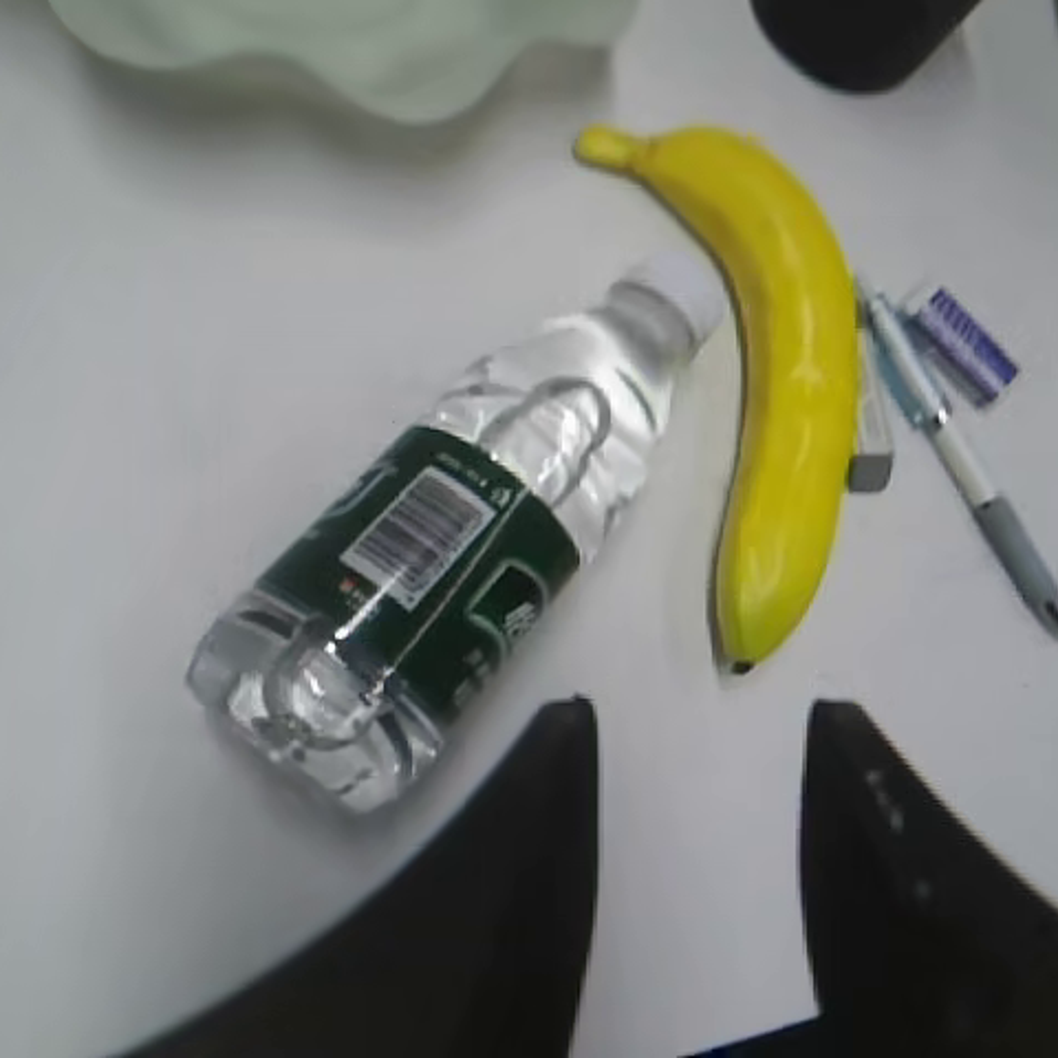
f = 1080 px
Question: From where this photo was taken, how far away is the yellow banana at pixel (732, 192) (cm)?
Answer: 36.6cm.

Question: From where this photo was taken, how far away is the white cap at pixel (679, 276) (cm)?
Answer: 36.1cm.

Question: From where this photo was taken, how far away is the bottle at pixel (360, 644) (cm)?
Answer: 24.5cm.

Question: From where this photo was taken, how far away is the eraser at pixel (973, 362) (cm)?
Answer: 39.9cm.

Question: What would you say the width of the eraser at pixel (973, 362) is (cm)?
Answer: 2.2cm.

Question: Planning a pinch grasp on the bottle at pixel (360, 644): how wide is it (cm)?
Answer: 5.6cm.

